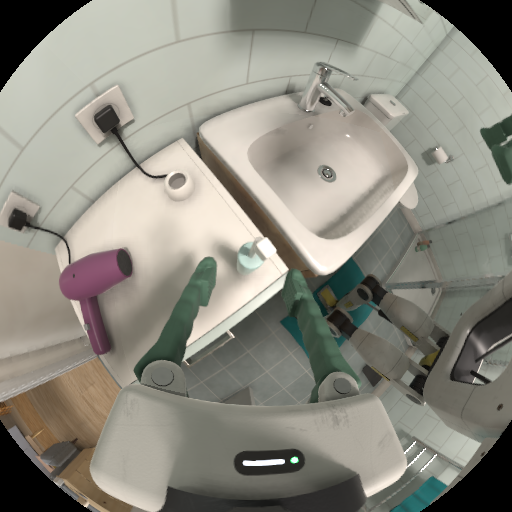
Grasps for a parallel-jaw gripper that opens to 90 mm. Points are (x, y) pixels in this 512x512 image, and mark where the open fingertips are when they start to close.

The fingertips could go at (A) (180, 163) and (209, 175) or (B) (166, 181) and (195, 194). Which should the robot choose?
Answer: B

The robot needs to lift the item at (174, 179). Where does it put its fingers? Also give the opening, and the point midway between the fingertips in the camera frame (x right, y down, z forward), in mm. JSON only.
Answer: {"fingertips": [[164, 197], [197, 178]], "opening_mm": 75, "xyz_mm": [-145, -131, 315]}

